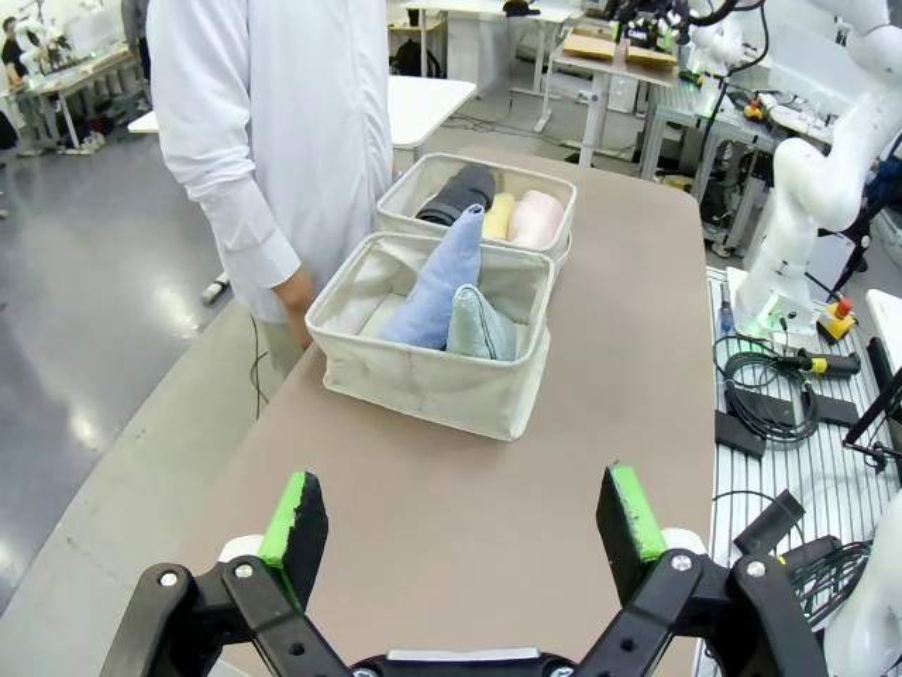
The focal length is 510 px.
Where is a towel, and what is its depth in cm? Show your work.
Location: (481, 332)
Edge pixels: (480, 358), (488, 302)
Size in the image = sqrt((488 - 480)^2 + (358 - 302)^2) = 57 px
Real size ≈ 6.2 cm
Distance = focal length * real size / size in the image = 510 * 6.2 / 57 = 55.5 cm
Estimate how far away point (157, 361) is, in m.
1.880
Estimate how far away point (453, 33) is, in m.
3.628
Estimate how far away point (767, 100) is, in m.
1.866
